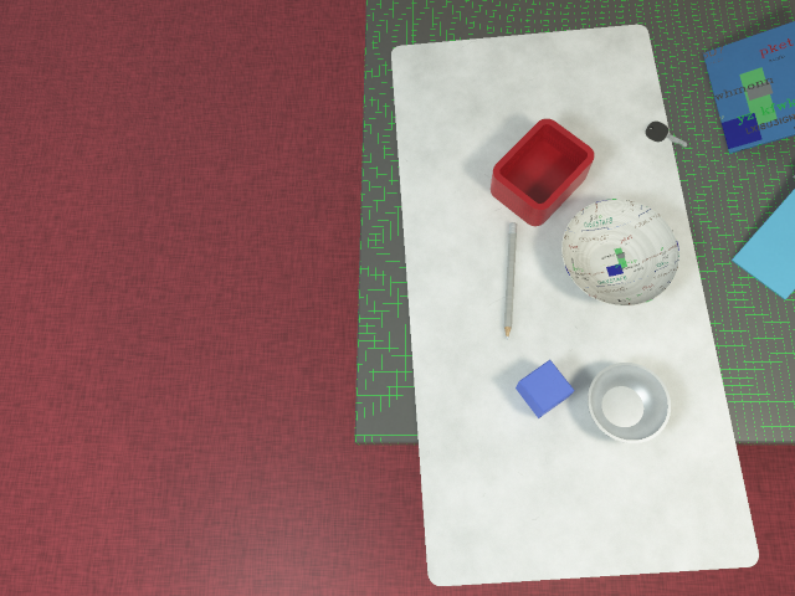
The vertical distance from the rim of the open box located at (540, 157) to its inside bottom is 3.8cm.
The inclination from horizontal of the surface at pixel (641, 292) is 46°.
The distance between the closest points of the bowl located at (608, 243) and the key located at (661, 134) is 11.9cm.
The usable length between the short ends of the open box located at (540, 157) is 9.0cm.
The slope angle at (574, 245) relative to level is 46°.
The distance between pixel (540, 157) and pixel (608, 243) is 13.7cm.
